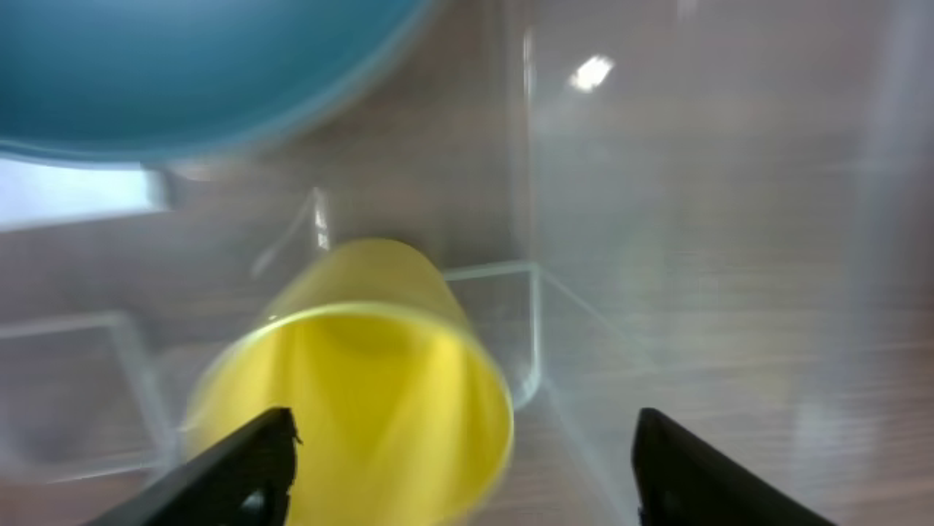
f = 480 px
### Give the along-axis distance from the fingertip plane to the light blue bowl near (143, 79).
7.2cm.

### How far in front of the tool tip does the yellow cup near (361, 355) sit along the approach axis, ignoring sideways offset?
7.7cm.

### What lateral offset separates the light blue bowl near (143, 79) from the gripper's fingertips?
Left: 9.2cm.

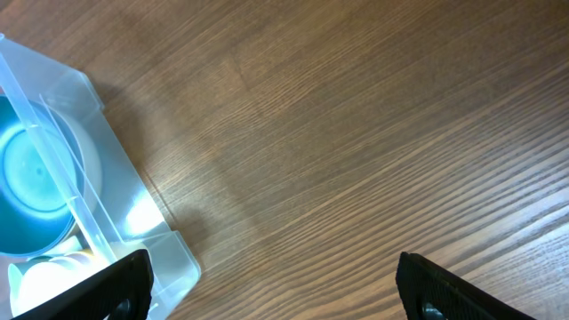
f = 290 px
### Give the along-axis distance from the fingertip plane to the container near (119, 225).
16.5cm.

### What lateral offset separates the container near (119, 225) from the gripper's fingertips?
Left: 16.7cm.

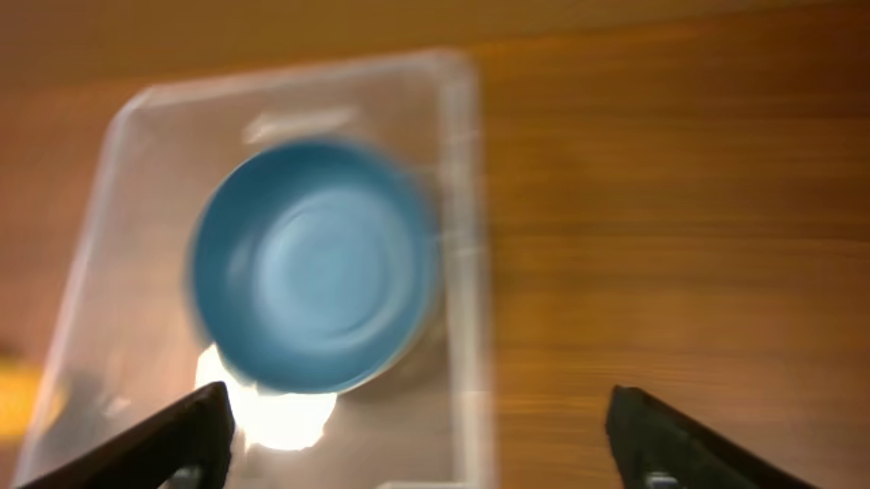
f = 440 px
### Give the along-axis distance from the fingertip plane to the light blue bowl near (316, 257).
27.0cm.

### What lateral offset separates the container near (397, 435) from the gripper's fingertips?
Left: 2.8cm.

